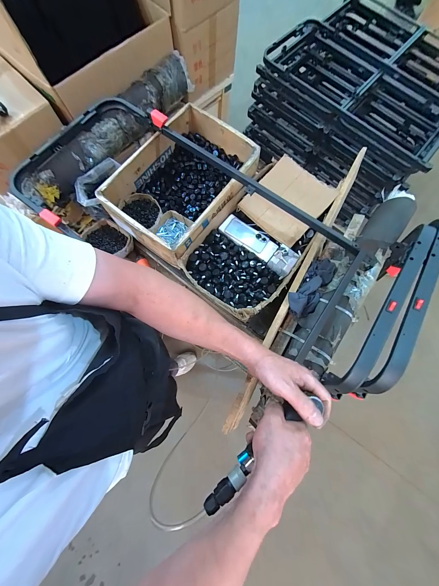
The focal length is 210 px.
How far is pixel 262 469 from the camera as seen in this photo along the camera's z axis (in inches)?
10.63

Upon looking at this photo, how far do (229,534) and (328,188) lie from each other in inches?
35.24

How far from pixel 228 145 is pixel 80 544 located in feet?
6.885

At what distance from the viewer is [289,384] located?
326 millimetres

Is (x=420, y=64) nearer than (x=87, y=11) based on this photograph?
No

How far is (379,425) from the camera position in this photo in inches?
64.98

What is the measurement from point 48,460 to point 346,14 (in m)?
2.347

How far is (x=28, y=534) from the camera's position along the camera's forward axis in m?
0.190

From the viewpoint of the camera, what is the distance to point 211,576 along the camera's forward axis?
221mm

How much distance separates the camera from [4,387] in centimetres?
19.9

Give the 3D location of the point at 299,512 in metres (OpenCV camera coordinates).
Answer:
(0.487, 1.332, 1.290)

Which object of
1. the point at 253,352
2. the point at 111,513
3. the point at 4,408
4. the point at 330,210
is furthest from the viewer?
the point at 111,513

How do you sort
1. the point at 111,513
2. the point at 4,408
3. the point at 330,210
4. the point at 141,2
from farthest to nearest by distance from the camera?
the point at 111,513
the point at 141,2
the point at 330,210
the point at 4,408

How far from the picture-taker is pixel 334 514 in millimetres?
1277

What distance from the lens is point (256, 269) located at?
763mm

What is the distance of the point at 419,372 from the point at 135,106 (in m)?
2.407

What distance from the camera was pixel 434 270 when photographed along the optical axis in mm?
485

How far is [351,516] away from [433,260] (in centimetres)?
166.1

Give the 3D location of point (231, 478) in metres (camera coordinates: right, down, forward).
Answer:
(0.017, 0.263, 0.301)

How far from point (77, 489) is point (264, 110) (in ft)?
5.886

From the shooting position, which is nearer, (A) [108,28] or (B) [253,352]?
(B) [253,352]

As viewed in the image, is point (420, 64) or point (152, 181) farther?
point (420, 64)

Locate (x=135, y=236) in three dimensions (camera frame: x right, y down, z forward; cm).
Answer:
(-32.7, -21.9, 82.6)
